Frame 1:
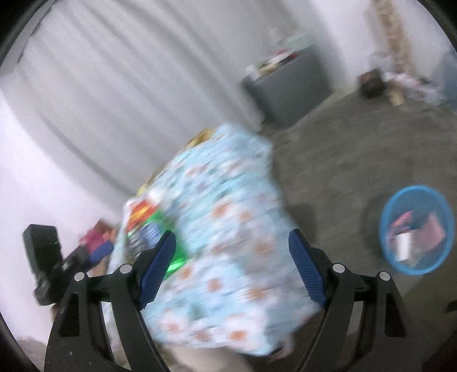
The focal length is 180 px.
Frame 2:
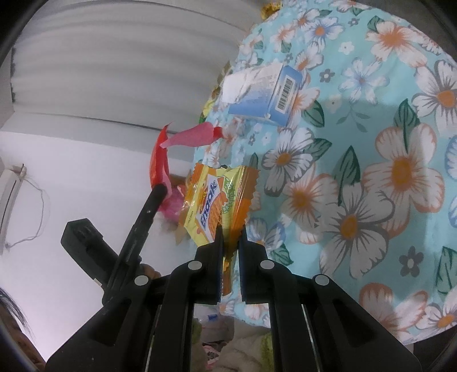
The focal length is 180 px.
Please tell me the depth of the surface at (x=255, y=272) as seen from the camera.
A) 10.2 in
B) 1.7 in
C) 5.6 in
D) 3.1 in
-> D) 3.1 in
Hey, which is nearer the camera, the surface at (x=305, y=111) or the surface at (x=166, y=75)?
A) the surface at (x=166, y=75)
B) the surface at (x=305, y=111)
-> B) the surface at (x=305, y=111)
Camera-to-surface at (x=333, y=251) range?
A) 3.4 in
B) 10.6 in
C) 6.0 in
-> A) 3.4 in
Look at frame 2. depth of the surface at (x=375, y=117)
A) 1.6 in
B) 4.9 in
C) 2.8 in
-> C) 2.8 in
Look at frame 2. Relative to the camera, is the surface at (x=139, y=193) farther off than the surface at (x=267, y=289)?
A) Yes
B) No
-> A) Yes
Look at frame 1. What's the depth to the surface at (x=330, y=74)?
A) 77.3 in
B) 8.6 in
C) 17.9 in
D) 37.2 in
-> D) 37.2 in
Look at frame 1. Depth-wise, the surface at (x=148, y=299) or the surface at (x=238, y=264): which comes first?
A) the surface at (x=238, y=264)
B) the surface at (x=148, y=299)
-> B) the surface at (x=148, y=299)
